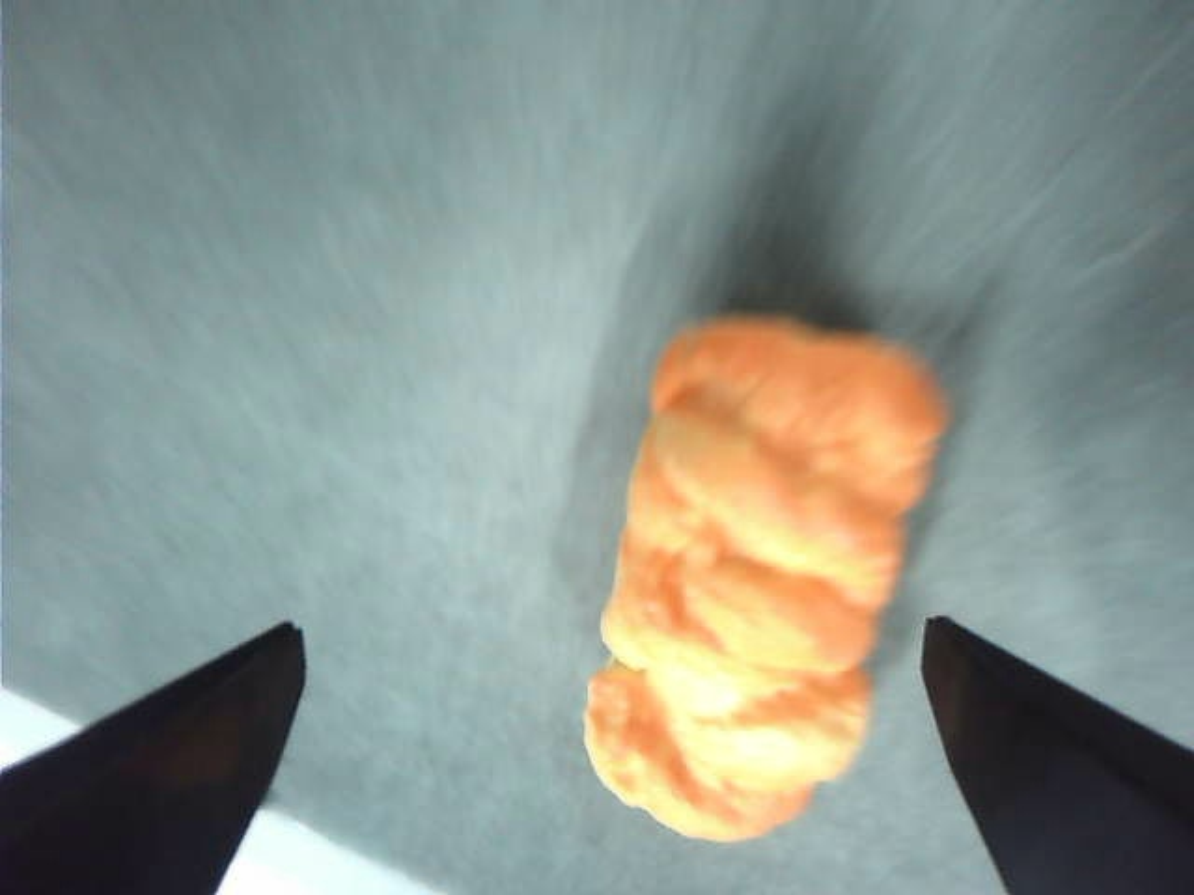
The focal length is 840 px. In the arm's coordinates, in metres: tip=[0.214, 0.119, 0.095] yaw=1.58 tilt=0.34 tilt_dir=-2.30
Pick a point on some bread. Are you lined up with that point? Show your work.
Bread: pixel (765, 569)
Where the gripper would land: (669, 570)
Error right in the picture ≈ 0.019 m
Error up in the picture ≈ 0.003 m
Picture right, in the arm's axes = (cos(yaw), sin(yaw)) = (cos(1.58), sin(1.58)) = (-0.009, 1.000)
Picture up, in the arm's axes = (-sin(yaw), cos(yaw)) = (-1.000, -0.009)
Move = error right · picture right + error up · picture up = 0.019 · (-0.009, 1.000) + 0.003 · (-1.000, -0.009) = (-0.003, 0.019) m
Goal = tip + move = (0.214, 0.119) + (-0.003, 0.019) = (0.211, 0.138) m
Distance to move = √((-0.003)² + 0.019²) = 0.019 m
Lined up (within 0.02 m)? 0.019 < 0.02, so yes
